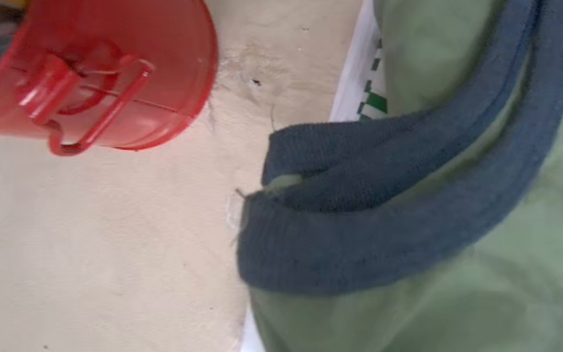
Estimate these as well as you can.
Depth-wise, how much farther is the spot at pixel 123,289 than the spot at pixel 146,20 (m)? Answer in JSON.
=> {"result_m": 0.079}
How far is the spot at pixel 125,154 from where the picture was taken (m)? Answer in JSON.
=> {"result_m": 0.244}
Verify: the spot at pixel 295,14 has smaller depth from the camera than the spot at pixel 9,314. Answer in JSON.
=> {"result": true}
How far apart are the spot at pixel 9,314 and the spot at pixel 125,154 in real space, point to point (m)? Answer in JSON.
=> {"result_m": 0.108}
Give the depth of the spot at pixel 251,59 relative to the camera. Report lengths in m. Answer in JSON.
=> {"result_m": 0.225}
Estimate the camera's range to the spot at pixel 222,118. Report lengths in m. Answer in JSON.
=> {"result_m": 0.229}
